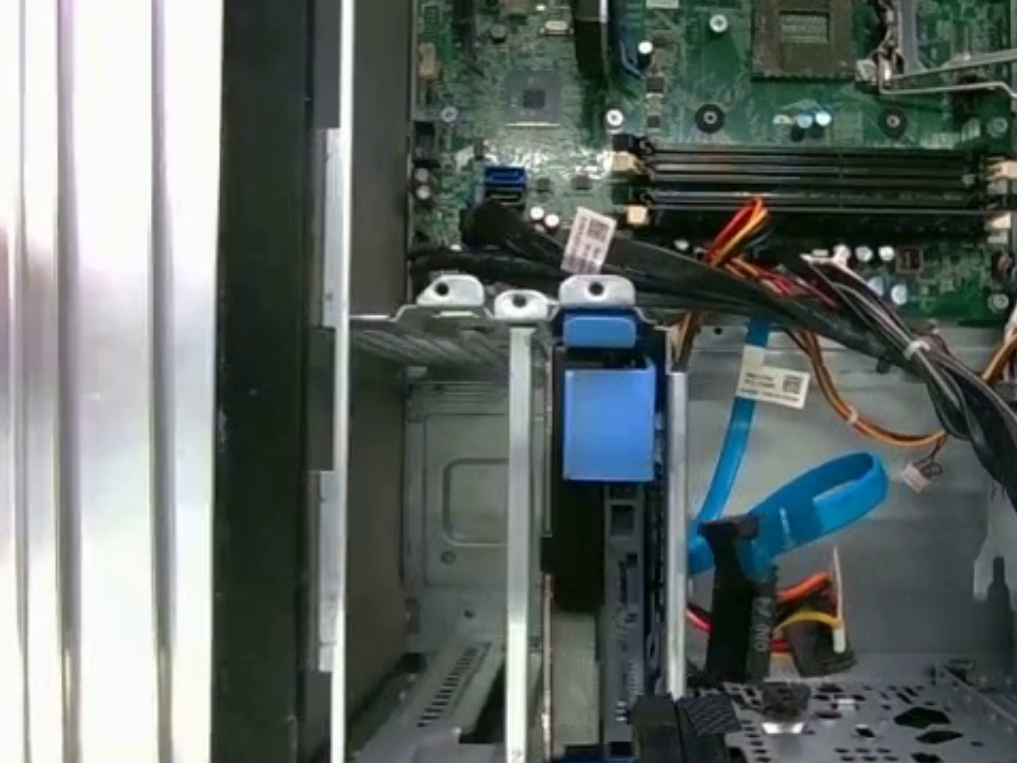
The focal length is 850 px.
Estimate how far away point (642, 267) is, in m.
0.269
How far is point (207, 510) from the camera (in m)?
0.355
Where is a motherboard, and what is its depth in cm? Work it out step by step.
Position in the image: (651, 58)
Opposite edges: (416, 106), (1013, 106)
Span in the image = 1013 - 416 = 597 px
Actual span ≈ 24.3 cm
Depth = focal length * actual span / span in the image = 850 * 24.3 / 597 = 34.6 cm
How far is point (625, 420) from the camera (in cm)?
19.9
